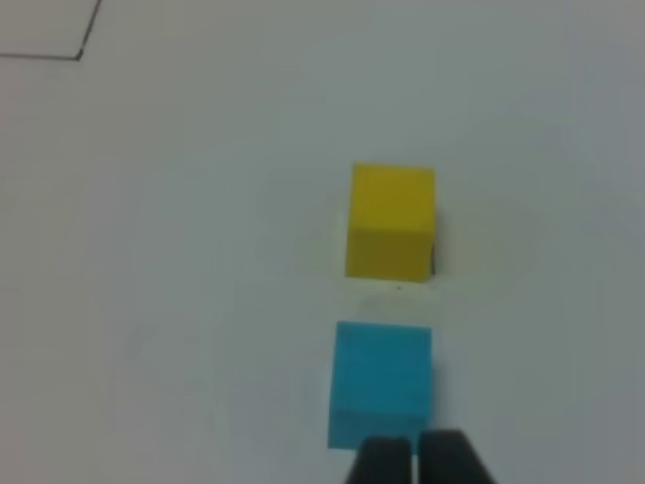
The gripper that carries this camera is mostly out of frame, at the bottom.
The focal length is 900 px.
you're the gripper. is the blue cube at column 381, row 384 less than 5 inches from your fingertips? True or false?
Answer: False
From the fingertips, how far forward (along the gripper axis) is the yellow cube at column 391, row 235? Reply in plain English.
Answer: Ignoring sideways offset, the yellow cube at column 391, row 235 is ahead of the fingertips along the approach axis by 0.278 meters.
